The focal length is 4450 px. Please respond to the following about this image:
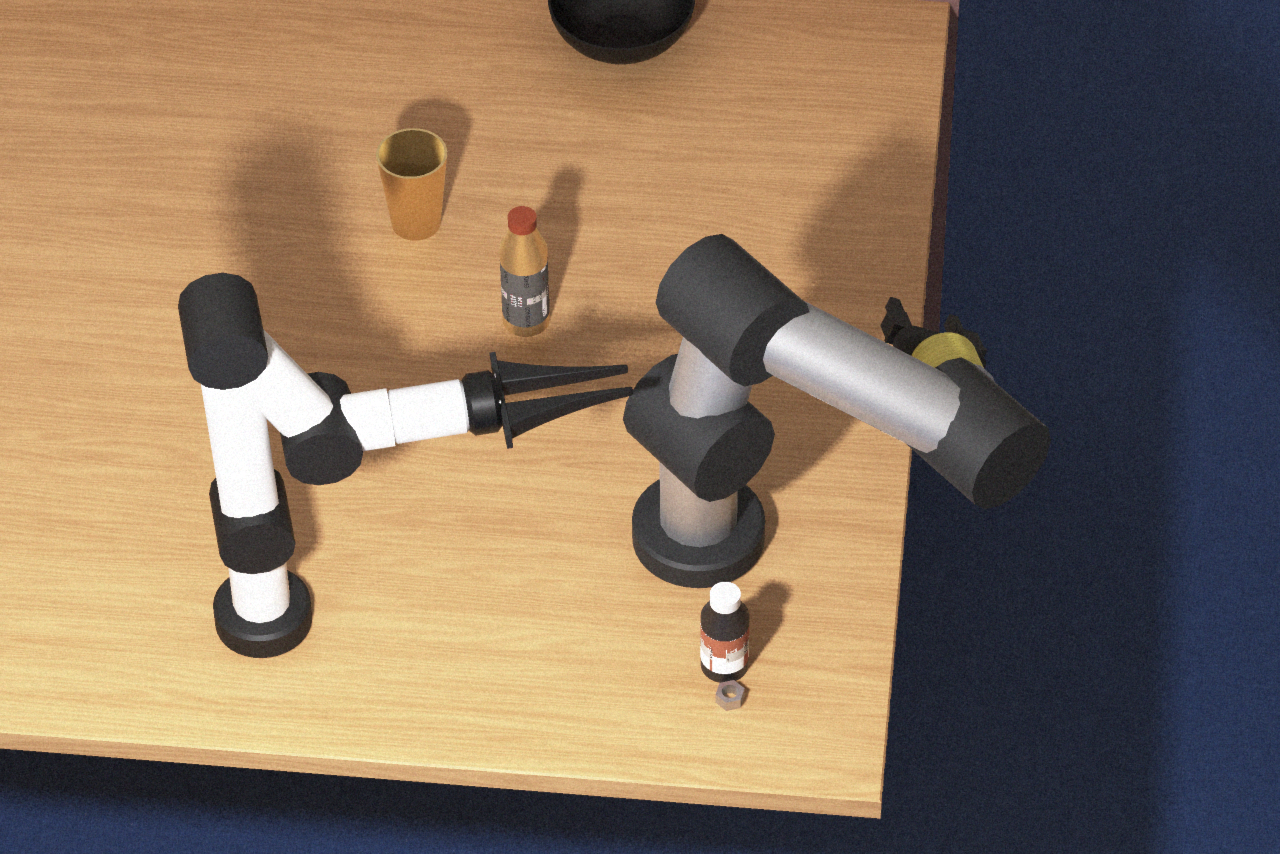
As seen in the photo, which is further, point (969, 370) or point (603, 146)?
point (603, 146)

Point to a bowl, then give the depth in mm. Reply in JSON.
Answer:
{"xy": [621, 27], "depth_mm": 5030}

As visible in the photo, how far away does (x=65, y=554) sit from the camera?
453.0 cm

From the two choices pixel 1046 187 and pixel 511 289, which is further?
pixel 1046 187

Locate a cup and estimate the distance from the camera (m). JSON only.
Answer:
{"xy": [413, 181], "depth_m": 4.734}

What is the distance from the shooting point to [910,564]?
533.7cm

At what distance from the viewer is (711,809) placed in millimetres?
5099

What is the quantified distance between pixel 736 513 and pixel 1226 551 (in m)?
1.052

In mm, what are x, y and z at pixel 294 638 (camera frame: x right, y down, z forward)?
(-344, 211, 4431)

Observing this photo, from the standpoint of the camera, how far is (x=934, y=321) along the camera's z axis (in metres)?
5.459

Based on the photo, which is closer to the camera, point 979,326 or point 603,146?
point 603,146

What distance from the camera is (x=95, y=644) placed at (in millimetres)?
4452

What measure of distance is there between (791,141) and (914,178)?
5.73 inches

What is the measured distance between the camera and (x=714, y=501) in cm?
443.5

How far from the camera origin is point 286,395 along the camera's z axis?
13.756 ft

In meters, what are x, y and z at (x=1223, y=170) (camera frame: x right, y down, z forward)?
(0.757, -0.333, 5.771)

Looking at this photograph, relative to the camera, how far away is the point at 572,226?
15.847ft

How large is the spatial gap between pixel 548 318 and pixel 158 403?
1.385ft

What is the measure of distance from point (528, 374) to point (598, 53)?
0.739 metres
